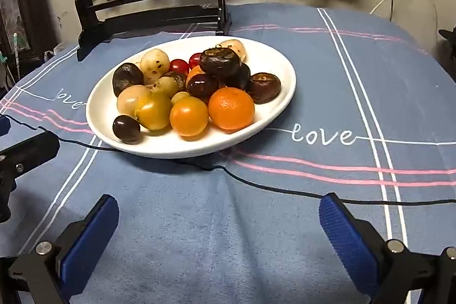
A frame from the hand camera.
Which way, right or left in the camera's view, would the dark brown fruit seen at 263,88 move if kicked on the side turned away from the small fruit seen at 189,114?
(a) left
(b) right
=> (a)
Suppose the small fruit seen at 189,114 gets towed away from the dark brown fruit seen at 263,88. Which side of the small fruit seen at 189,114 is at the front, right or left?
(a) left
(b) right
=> (a)
